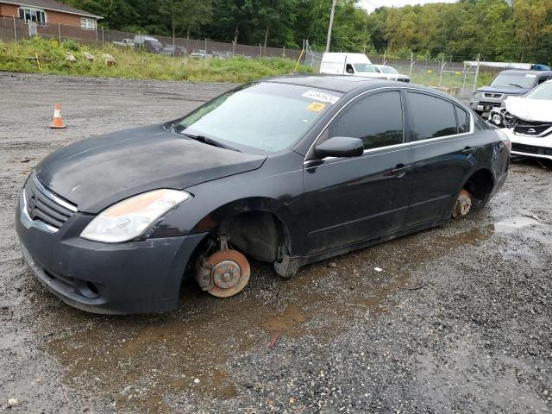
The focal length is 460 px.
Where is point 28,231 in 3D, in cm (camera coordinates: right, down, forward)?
(-162, 16, 303)

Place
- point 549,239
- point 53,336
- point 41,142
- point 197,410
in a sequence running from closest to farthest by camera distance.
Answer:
point 197,410
point 53,336
point 549,239
point 41,142

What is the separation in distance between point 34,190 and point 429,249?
3626 mm

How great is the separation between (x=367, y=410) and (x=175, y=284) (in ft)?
4.43

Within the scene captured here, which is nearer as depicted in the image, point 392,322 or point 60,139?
point 392,322

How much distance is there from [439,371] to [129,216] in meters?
2.12

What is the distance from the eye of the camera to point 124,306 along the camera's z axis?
2.85 meters

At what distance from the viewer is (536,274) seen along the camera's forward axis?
14.2 ft

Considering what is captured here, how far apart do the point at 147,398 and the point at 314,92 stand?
276 cm

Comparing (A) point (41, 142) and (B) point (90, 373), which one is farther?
(A) point (41, 142)

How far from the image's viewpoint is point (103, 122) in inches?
402

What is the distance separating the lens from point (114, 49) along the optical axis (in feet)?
91.8

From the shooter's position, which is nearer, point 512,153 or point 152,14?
point 512,153

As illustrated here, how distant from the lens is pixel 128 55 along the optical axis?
2677 cm

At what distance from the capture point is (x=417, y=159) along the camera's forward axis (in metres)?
4.33

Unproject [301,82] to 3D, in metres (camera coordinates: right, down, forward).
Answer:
(0.24, -1.16, 4.32)

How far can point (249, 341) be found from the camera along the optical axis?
3006 mm

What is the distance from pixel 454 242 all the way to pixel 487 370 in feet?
7.29

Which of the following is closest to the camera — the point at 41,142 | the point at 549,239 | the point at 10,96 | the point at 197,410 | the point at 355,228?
the point at 197,410

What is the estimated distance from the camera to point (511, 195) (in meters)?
6.94

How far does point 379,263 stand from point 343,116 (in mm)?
1420

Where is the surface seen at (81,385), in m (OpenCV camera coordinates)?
(-1.05, 0.97, 2.50)

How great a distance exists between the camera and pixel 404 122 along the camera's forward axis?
431cm
